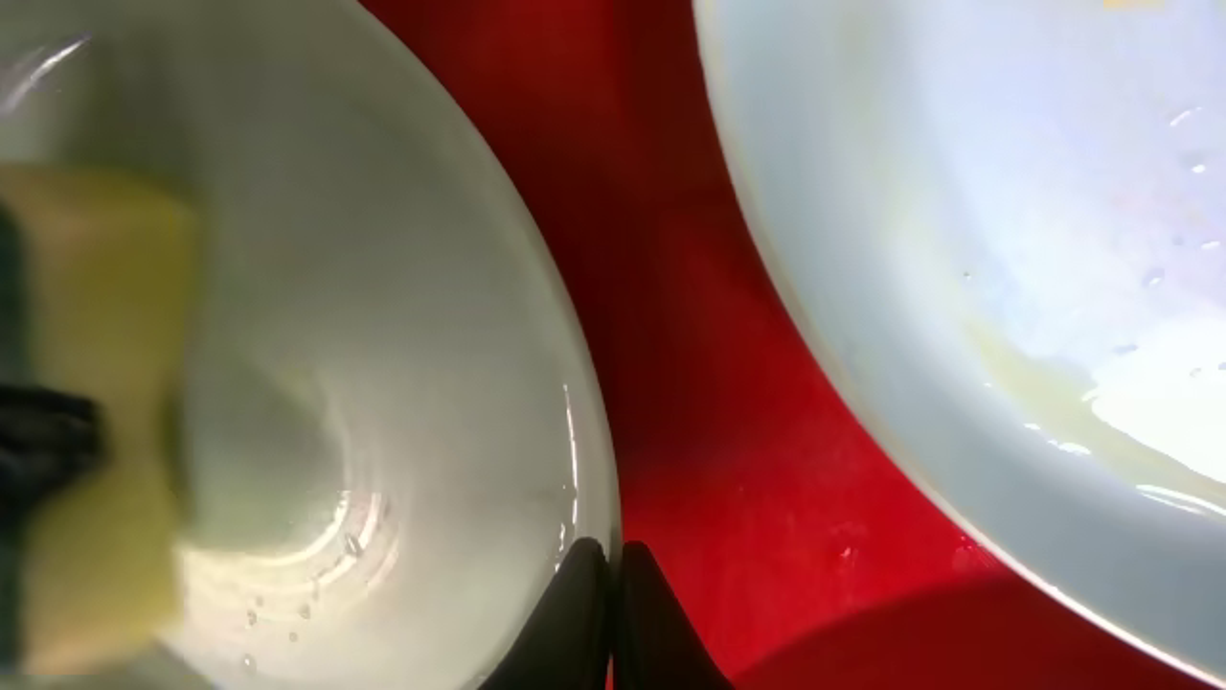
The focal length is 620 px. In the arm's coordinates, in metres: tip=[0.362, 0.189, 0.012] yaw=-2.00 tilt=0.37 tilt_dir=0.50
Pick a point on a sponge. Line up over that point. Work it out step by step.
Sponge: at (108, 232)
Going straight down, the gripper lands at: (638, 513)
Gap right in the image ≈ -0.093 m
Gap up in the image ≈ 0.050 m
Image right, in the arm's axes = (cos(yaw), sin(yaw)) = (cos(-2.00), sin(-2.00)) = (-0.416, -0.909)
Image up, in the arm's axes = (-sin(yaw), cos(yaw)) = (0.909, -0.416)
Move = gap right · image right + gap up · image up = -0.093 · (-0.416, -0.909) + 0.050 · (0.909, -0.416) = (0.084, 0.064) m
Goal = tip + move = (0.362, 0.189) + (0.084, 0.064) = (0.446, 0.253) m
Distance to move = √(0.084² + 0.064²) = 0.106 m
Lined up already (within 0.02 m)? 0.106 ≥ 0.02, so no
